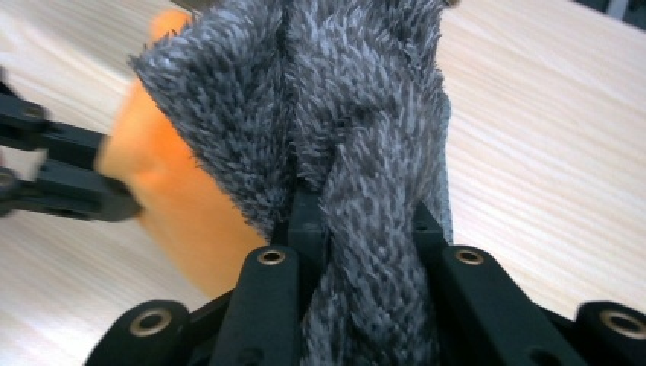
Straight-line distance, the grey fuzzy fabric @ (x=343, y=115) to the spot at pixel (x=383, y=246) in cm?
3.2
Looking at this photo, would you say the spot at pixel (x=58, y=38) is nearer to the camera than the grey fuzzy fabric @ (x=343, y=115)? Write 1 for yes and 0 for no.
0
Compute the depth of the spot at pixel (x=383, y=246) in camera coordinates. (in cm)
7.1
